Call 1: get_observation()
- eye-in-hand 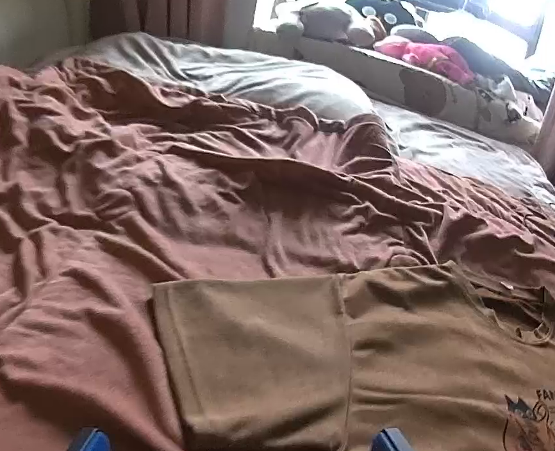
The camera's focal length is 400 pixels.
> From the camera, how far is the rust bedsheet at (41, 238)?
Approximately 39.1cm.
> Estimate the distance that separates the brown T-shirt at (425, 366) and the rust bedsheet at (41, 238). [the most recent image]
The distance is about 43.0cm.
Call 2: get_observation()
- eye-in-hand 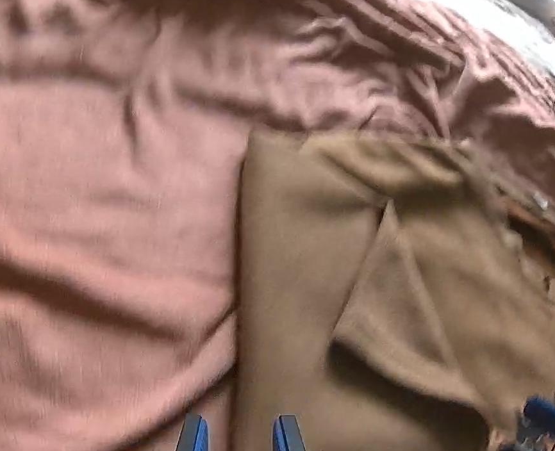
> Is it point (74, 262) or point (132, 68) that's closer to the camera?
It's point (74, 262).
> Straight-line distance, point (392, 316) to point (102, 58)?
Close to 23.4cm.
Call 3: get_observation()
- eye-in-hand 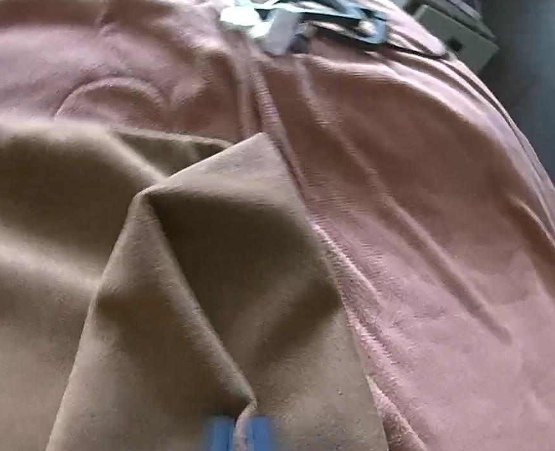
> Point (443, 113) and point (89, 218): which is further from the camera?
I'd go with point (443, 113).
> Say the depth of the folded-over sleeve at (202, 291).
It's roughly 13.1cm from the lens.
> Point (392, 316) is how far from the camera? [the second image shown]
Roughly 18.5cm.
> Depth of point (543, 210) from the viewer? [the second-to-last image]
I'd say 31.9cm.
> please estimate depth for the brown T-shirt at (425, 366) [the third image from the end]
The brown T-shirt at (425, 366) sits about 33.8cm away.
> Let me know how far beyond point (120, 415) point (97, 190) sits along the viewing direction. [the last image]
By about 3.8cm.
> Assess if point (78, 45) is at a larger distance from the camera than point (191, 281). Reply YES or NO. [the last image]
YES.
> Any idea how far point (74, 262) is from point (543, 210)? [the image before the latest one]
My estimate is 38.2cm.
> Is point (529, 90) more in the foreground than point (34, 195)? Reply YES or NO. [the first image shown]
NO.
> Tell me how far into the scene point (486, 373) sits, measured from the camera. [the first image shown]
Roughly 34.7cm from the viewpoint.
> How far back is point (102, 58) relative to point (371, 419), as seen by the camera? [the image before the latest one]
Something like 7.4cm.
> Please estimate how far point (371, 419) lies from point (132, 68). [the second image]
About 24.2cm apart.
